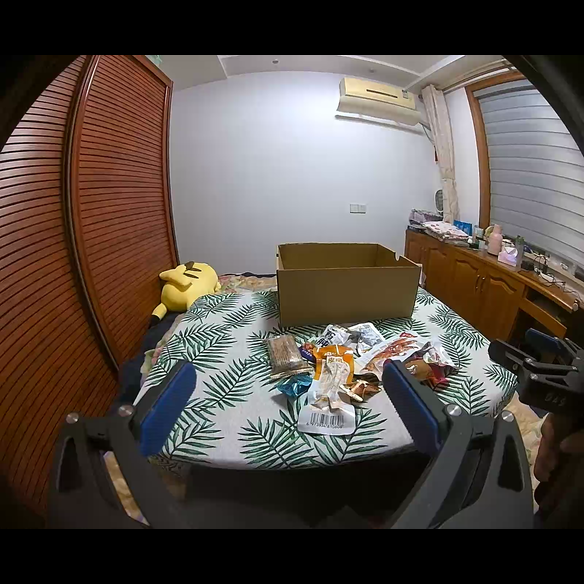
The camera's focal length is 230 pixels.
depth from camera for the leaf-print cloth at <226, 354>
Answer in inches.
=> 14.8
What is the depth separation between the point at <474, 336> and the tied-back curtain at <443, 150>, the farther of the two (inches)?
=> 42.7
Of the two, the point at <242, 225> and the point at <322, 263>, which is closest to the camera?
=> point at <322, 263>
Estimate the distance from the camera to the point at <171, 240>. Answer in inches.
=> 44.5
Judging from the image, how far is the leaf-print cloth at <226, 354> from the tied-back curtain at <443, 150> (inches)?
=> 98.2
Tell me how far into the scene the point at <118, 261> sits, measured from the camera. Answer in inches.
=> 26.4
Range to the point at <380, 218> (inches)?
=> 83.4
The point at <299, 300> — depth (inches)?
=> 17.0
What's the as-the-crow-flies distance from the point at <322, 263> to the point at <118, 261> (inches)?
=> 29.7
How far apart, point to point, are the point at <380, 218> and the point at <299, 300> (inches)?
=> 82.6
